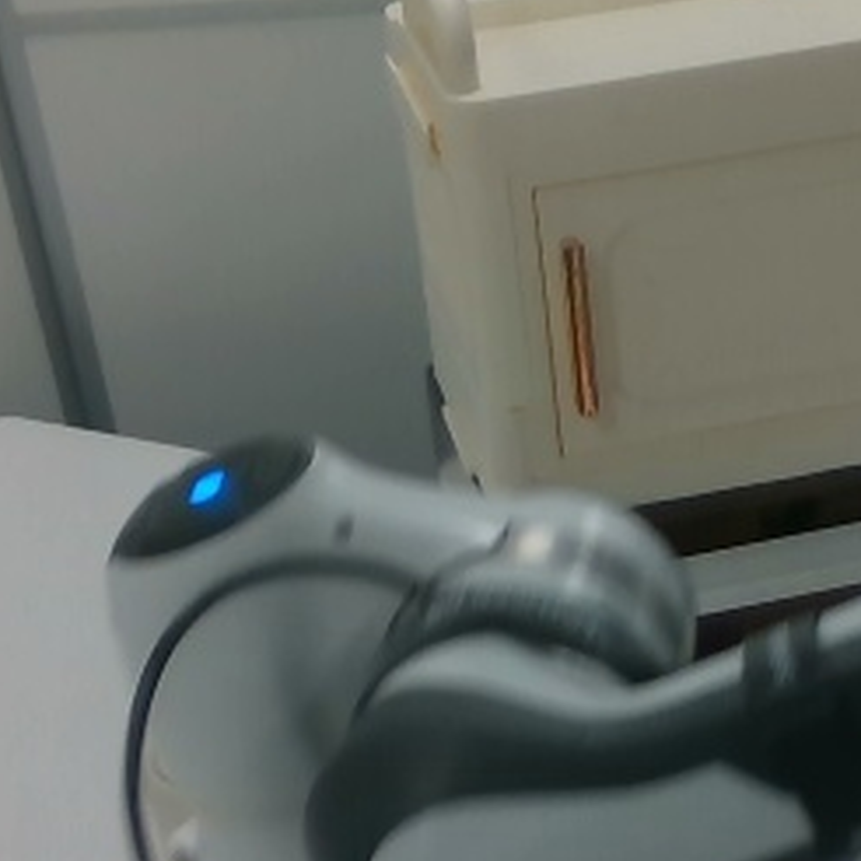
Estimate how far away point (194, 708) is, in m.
0.65
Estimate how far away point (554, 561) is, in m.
0.63
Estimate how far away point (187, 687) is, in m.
0.65
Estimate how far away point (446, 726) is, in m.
0.56
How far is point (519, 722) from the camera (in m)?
0.56
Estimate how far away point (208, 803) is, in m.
0.67
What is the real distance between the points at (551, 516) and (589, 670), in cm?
7.9
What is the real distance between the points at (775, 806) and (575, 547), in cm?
12.3
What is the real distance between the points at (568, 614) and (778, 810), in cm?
9.3
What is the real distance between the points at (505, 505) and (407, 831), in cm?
13.7
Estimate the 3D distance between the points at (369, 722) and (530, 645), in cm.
5.0
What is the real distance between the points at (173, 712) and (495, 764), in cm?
14.1
